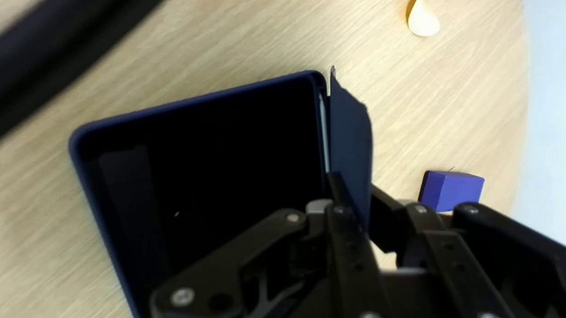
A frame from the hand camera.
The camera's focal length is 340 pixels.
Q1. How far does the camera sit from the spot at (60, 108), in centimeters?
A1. 18.9

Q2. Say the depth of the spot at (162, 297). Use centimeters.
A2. 8.3

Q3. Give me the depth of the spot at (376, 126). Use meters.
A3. 0.375

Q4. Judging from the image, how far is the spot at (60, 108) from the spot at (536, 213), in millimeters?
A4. 941

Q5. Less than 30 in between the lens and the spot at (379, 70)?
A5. Yes

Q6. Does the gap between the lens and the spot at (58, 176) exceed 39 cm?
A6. No

